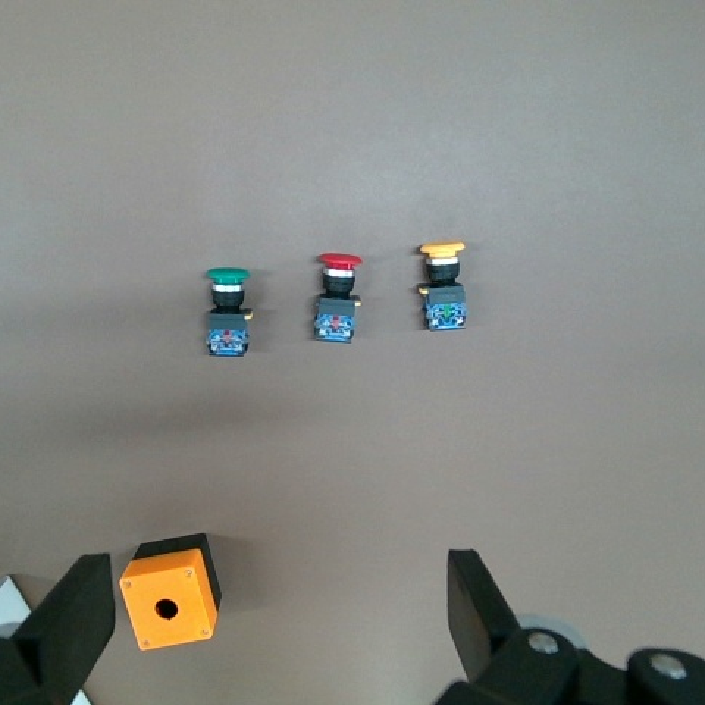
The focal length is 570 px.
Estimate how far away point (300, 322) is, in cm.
53.6
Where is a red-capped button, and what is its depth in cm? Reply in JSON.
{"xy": [335, 260], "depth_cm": 49.8}
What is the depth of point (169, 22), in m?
0.480
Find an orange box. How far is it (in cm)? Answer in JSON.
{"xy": [169, 583], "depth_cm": 51.9}
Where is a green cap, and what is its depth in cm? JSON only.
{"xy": [223, 275], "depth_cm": 49.7}
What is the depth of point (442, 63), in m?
0.488
